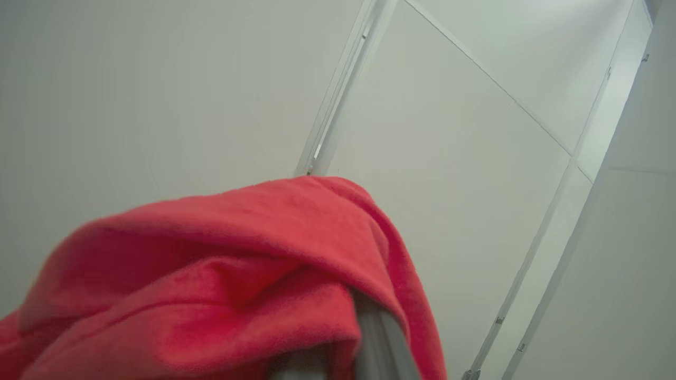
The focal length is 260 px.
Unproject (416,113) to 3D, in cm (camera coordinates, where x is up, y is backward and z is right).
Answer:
(18.8, -65.3, 20.2)

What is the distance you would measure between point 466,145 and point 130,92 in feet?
2.576

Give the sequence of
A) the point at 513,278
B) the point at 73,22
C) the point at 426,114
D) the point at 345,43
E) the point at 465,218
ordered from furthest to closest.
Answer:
the point at 513,278 > the point at 465,218 > the point at 426,114 > the point at 345,43 > the point at 73,22

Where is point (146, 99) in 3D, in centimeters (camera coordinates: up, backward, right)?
(15.7, -44.9, -33.6)

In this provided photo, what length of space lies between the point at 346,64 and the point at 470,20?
1.187 feet

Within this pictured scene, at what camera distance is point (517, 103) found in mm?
780

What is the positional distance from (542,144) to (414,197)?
537 millimetres

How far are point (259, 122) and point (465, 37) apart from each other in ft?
1.839

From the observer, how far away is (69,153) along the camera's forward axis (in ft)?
1.387

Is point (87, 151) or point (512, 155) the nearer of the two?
point (87, 151)

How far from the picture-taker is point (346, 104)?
0.582 metres

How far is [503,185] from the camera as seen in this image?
0.831 meters

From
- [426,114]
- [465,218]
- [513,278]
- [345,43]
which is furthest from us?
[513,278]

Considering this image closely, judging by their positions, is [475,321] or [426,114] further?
[475,321]

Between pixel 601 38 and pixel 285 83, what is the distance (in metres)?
1.136

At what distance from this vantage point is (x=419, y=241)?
75.1 centimetres

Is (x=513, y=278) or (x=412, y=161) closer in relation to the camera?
(x=412, y=161)

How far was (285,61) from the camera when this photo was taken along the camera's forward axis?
520 mm

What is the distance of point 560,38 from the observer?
78.9cm

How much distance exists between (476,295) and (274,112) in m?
0.901

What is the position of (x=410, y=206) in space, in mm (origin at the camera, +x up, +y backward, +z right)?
(-48, -709, 202)

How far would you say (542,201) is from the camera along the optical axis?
917mm

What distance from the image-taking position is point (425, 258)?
77.9 centimetres
